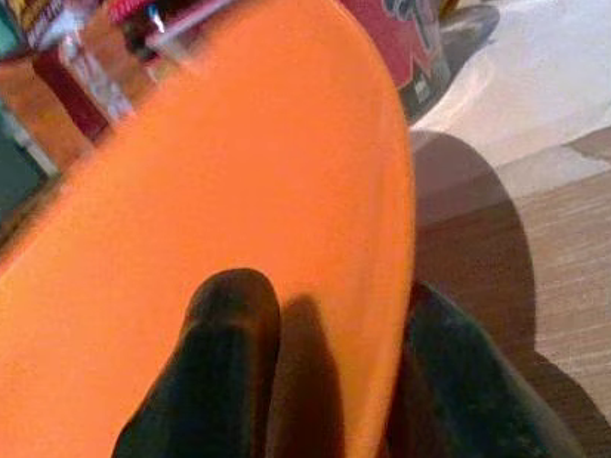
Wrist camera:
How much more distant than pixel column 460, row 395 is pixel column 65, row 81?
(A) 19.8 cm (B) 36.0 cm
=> (B)
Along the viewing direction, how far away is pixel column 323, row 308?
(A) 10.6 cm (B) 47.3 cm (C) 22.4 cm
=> (A)
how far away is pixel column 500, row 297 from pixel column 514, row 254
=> 1.4 cm
